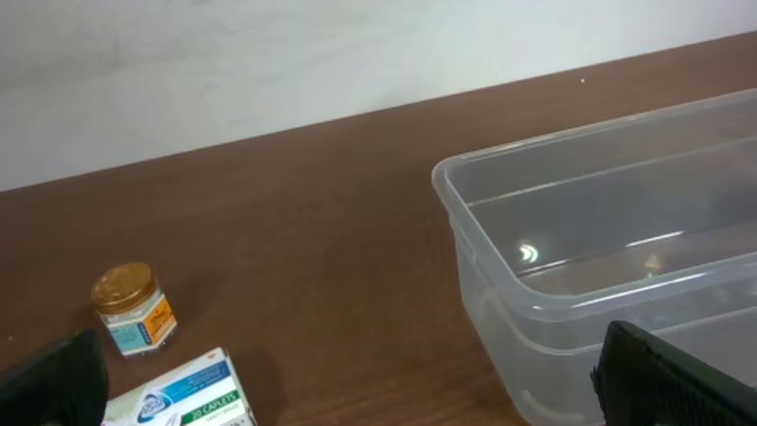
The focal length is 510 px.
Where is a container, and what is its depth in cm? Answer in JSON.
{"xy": [646, 219], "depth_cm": 34.5}
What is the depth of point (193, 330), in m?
0.349
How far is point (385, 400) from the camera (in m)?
0.280
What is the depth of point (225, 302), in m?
0.368
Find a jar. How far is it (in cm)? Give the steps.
Pixel: (126, 296)
Opposite edges: (113, 269), (153, 350)
Size in the image = √((153 - 113)² + (350 - 269)²) = 90 px
True size ≈ 5.8 cm
Distance = focal length × true size / size in the image = 510 × 5.8 / 90 = 32.9 cm
